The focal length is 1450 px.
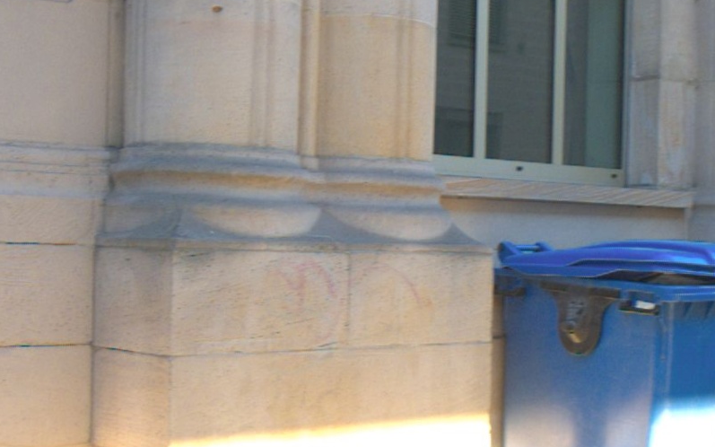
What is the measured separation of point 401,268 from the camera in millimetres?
5615

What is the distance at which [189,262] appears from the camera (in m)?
4.92

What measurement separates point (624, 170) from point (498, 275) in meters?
2.19

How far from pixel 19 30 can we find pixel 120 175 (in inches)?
23.9

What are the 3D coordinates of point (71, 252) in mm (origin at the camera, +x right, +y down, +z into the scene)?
(-1023, 101, 5223)

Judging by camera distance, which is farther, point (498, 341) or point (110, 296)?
point (498, 341)

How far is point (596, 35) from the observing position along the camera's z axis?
833 centimetres

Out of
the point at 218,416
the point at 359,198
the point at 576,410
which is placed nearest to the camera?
the point at 218,416

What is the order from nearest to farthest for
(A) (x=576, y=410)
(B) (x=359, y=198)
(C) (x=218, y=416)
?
(C) (x=218, y=416) < (B) (x=359, y=198) < (A) (x=576, y=410)

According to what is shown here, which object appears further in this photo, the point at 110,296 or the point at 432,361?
the point at 432,361

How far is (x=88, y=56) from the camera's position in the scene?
5381 mm

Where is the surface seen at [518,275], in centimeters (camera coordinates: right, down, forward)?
(72, 22, 649)

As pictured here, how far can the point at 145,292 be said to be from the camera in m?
5.13

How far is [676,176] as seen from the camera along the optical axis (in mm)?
7793

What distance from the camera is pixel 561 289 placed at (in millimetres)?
6296

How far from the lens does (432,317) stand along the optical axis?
18.8 ft

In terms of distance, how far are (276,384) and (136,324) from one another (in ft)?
1.76

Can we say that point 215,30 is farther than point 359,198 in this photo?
No

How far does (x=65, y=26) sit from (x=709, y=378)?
292cm

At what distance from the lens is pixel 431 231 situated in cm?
573

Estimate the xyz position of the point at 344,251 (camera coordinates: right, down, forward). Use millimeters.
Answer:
(-49, 103, 5425)

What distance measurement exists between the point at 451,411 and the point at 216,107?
4.99ft

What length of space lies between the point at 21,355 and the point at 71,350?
0.20 m
